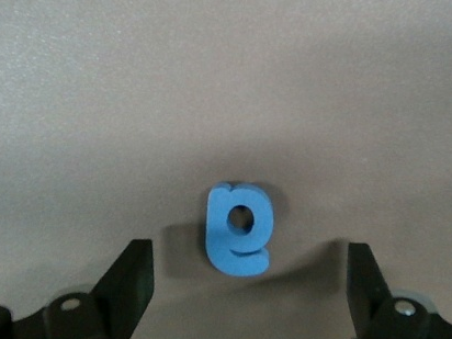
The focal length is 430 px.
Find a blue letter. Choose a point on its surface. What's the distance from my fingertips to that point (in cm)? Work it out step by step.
Where the fingertips would meet: at (249, 270), depth ~ 16.4 cm
Blue letter: at (235, 248), depth ~ 15.1 cm
Ahead = object depth - fingertip depth = 15.1 - 16.4 = -1.3 cm
Right of the fingertips ~ -0.4 cm
Down from the fingertips ~ -1.3 cm
Total distance = sqrt(ahead**2 + right**2 + down**2) = sqrt((-1.3)**2 + (-0.4)**2 + (-1.3)**2) = 1.9 cm
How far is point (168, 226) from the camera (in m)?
0.16
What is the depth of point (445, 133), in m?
0.15
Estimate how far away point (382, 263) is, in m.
0.16
